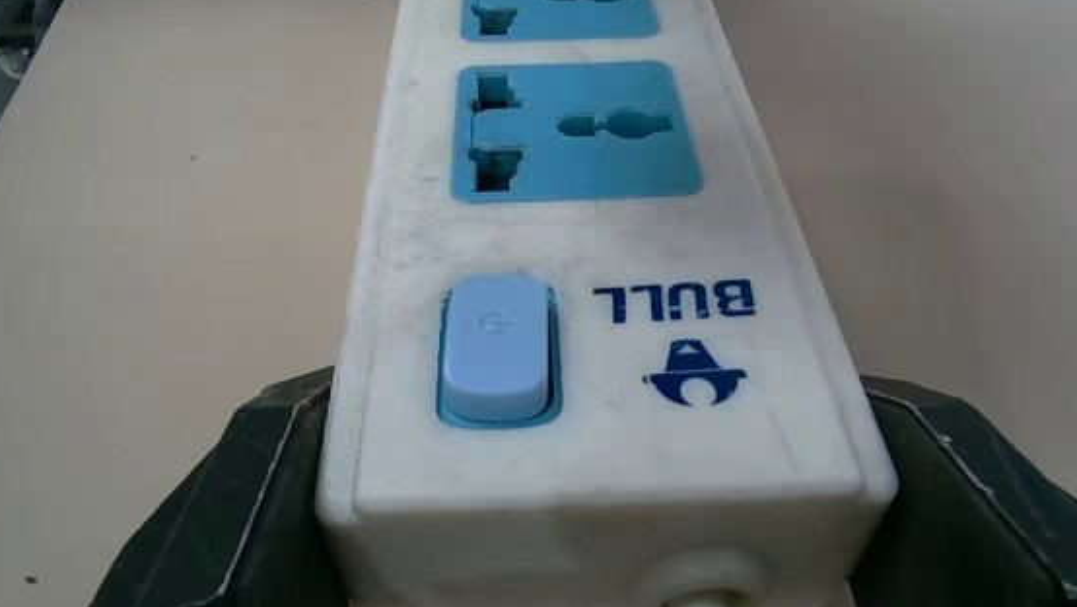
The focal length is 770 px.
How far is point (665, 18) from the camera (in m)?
0.124
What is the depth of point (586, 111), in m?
0.108
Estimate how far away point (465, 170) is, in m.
0.100
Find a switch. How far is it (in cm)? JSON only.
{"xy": [496, 353], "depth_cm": 7.6}
